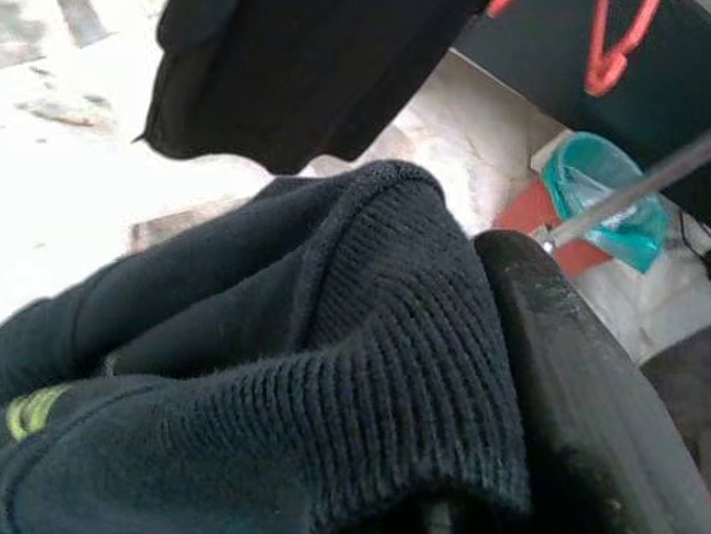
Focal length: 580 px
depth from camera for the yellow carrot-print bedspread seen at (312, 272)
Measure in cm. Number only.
Can't see any yellow carrot-print bedspread
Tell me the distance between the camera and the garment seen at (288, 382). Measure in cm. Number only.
6.2
